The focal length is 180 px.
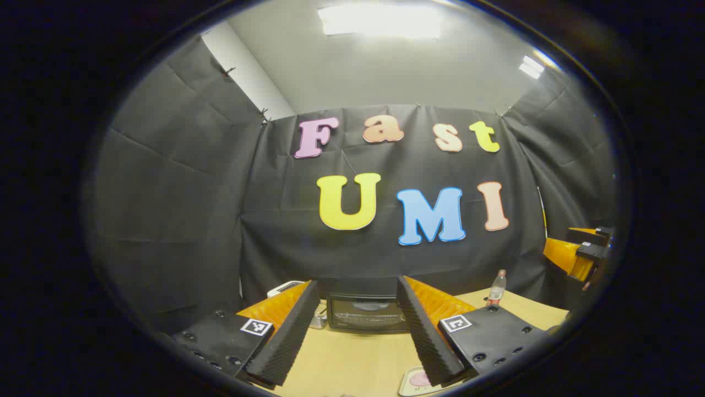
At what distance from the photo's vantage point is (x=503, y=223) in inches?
28.55

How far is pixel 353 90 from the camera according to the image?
2.17 meters

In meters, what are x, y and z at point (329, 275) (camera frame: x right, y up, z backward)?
(-0.123, -0.434, -0.835)

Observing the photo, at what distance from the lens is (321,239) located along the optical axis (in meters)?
0.89

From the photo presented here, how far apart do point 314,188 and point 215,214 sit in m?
0.60

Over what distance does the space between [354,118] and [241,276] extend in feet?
4.78

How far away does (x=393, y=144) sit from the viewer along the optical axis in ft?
3.25

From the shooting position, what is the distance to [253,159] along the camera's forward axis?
1.10 meters

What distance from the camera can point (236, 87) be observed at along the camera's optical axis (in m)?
0.82

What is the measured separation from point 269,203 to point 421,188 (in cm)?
87.2

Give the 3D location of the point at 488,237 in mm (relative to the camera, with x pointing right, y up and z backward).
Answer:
(739, -221, -731)

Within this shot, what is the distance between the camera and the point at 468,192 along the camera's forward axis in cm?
82.6

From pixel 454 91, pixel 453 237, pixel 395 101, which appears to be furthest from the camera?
pixel 395 101

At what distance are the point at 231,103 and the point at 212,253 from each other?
1.11 metres

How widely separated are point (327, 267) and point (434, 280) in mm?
554

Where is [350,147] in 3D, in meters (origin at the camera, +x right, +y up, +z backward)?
(-0.018, 0.377, -1.037)

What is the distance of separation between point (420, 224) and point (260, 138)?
1.31m

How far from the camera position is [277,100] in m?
2.14

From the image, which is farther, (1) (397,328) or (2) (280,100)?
(2) (280,100)

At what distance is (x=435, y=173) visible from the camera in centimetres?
89.4

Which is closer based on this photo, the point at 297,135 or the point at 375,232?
the point at 375,232

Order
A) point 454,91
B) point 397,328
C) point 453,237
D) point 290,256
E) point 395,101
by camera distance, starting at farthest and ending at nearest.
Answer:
point 395,101
point 454,91
point 290,256
point 453,237
point 397,328

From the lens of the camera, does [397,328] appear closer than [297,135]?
Yes
